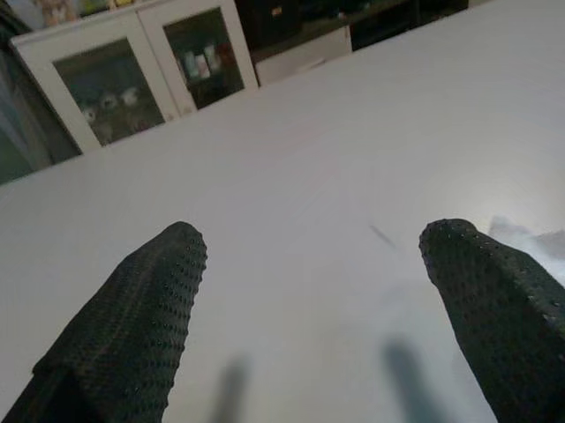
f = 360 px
Does point (457, 324) sit beyond the 5 cm mark from the camera? Answer yes or no. yes
camera to point (244, 400) distance pls
Measure in centimeters. Leave out the unit. 16.8
Distance from camera to point (132, 340): does it exceed 4 cm? Answer yes or no. yes
Find the difference in distance from the camera, point (206, 76) versus point (362, 233). Measure in centimeters. Leave out the unit. 89.0
How far is point (121, 112) from me, looking through this camera (centimeters)? Leave out the unit. 102.5
Camera distance of point (176, 291) (centimeters)? Leave out the unit. 8.1
